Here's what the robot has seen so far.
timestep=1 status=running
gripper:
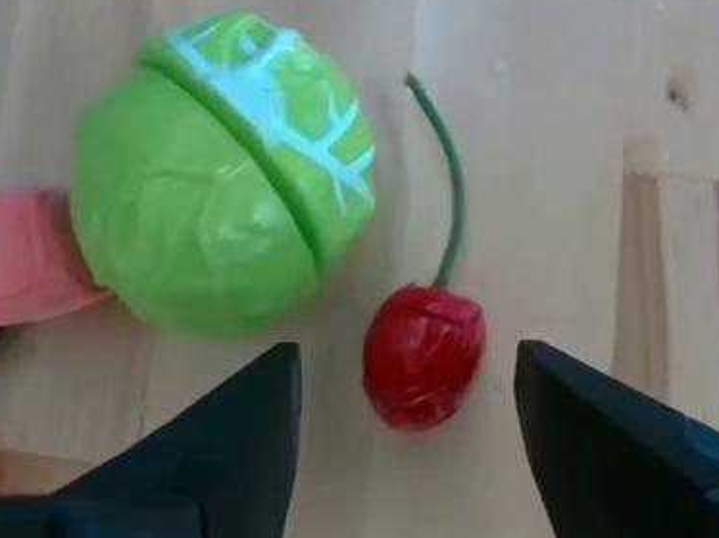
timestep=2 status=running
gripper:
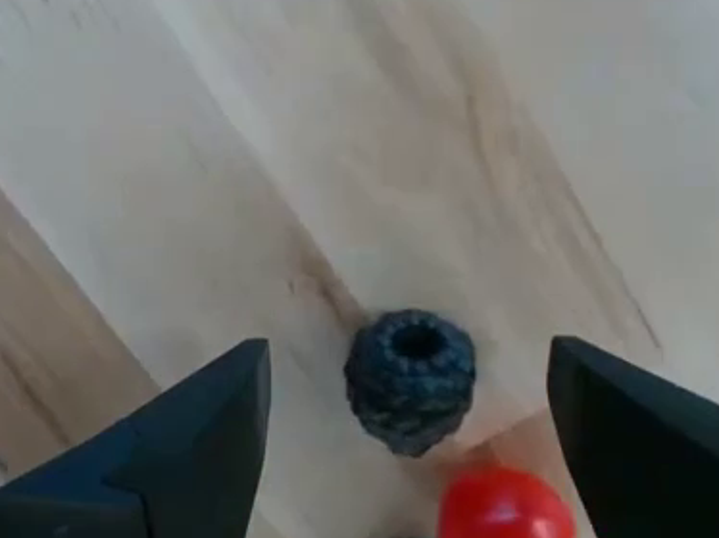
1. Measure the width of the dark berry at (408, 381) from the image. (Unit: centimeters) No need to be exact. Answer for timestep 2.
About 2 centimetres.
